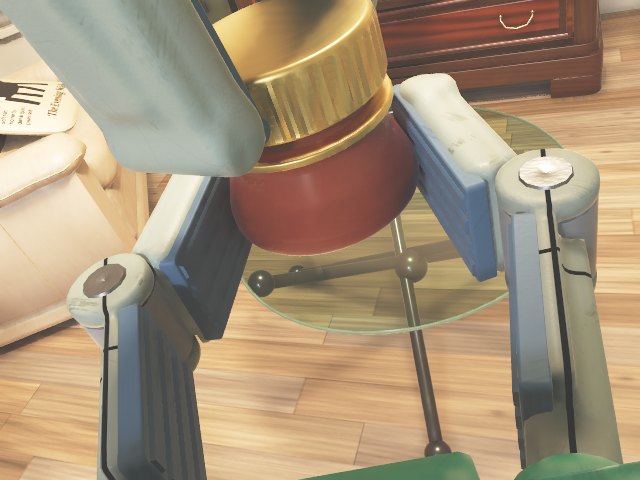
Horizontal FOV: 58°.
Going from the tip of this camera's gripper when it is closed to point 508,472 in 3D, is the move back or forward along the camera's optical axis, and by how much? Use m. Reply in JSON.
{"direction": "forward", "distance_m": 0.920}

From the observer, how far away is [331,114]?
0.094m

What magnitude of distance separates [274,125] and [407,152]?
3.1cm

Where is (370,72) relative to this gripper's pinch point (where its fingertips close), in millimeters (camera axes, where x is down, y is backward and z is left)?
(-13, 31, -7)

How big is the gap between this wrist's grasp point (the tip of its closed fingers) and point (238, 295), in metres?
1.498

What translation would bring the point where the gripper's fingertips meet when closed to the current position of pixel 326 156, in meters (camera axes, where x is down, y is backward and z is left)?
(0.000, 0.029, 0.000)

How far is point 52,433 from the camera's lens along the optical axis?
1.414 m

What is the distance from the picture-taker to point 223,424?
1.295 meters

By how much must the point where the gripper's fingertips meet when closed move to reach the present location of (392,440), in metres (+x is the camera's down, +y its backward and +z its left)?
(0.412, -1.028, -0.143)

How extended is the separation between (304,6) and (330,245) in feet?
0.142

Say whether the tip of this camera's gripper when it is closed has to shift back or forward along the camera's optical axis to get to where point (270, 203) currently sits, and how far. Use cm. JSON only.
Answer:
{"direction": "back", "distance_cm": 2.0}

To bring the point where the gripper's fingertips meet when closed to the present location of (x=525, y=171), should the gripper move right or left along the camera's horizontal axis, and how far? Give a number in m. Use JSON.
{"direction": "right", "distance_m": 0.030}

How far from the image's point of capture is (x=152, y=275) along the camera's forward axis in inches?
3.96

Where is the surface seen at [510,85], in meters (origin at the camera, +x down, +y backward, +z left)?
(-0.534, -2.010, -0.658)

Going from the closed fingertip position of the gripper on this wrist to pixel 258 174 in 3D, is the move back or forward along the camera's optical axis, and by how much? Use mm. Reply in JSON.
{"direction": "back", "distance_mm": 21}

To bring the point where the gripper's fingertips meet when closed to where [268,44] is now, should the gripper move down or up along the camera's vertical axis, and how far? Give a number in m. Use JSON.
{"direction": "up", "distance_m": 0.018}

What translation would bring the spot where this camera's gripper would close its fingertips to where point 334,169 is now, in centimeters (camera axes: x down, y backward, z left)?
(0.2, 2.4, -0.2)

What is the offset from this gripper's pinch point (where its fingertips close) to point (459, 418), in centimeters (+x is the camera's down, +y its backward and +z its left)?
(36.7, -102.3, -27.5)

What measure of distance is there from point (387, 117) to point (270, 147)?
0.025m

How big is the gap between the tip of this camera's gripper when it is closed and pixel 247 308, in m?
1.450
